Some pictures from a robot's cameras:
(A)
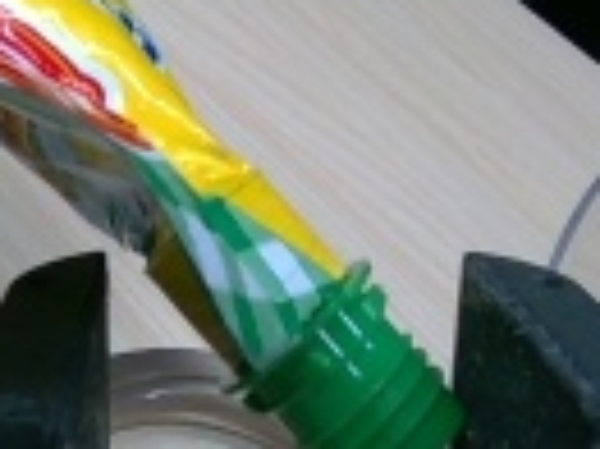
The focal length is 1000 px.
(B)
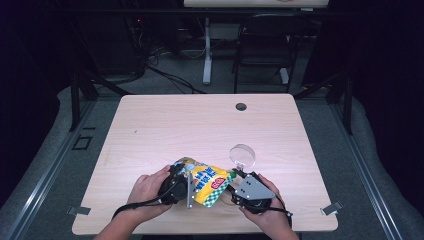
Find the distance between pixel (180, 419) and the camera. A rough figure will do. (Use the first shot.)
15 centimetres.
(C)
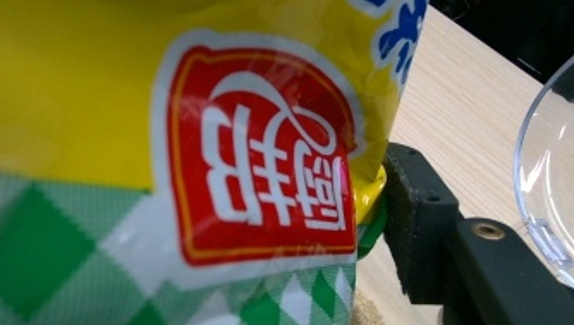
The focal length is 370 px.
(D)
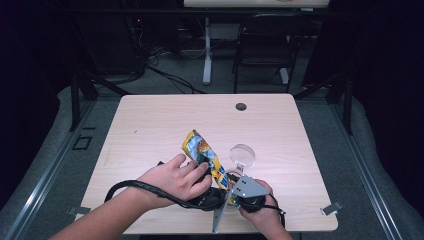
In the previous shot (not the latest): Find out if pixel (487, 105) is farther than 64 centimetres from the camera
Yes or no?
No.
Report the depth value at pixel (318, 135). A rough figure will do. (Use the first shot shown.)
40 centimetres.
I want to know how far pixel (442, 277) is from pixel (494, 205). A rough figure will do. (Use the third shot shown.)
24 centimetres.
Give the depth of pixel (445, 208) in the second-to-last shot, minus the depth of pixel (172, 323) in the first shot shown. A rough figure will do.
-22 centimetres.
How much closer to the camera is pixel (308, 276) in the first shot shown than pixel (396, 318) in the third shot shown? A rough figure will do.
10 centimetres.
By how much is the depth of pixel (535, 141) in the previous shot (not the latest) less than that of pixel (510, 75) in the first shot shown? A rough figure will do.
41 centimetres.
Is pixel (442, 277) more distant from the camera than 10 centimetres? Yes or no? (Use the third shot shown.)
No.
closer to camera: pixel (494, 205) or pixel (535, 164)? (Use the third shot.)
Pixel (535, 164).
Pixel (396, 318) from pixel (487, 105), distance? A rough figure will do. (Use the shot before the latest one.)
28 centimetres.
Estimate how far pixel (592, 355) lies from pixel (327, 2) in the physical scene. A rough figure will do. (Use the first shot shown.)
43 centimetres.
